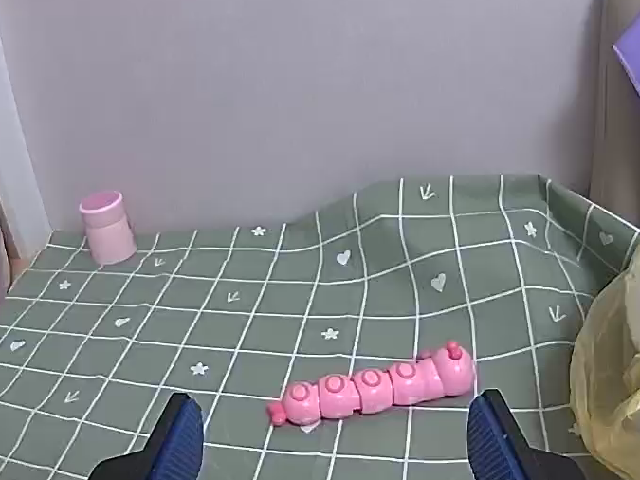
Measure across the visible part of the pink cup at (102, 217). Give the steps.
Physical size ≈ 8.2 cm
Edges: (95, 192), (117, 263)
Size in the image = √((117 - 95)² + (263 - 192)²) = 74 px
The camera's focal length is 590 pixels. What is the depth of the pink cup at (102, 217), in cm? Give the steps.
Depth = focal length × physical size / size in the image = 590 × 8.2 / 74 = 65.4 cm
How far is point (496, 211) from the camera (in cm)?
51.5
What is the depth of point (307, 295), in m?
0.545
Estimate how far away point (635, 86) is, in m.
0.413
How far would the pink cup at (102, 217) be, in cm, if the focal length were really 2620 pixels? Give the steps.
Depth = focal length × physical size / size in the image = 2620 × 8.2 / 74 = 290.3 cm
